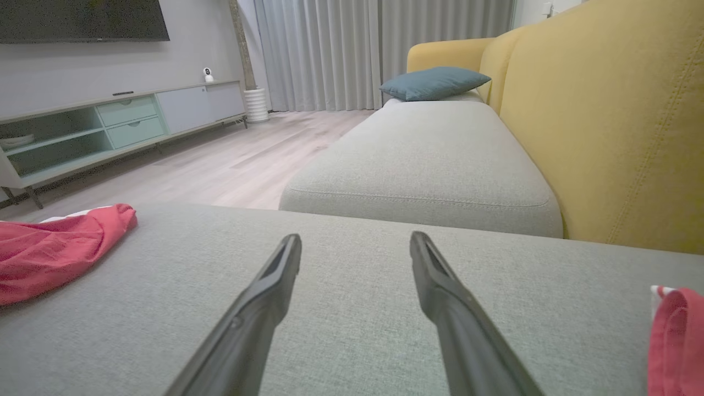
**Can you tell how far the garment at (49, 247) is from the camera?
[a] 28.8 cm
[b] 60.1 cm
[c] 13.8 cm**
a

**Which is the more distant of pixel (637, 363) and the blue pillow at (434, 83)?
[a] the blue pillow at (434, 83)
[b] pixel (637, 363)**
a

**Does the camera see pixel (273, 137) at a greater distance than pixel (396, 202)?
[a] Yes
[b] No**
a

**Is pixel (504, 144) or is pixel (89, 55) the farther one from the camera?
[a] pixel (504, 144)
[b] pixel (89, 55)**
b

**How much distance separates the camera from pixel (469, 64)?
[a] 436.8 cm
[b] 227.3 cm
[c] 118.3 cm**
b

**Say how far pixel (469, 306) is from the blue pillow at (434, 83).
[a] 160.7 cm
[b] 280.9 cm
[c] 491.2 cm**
a

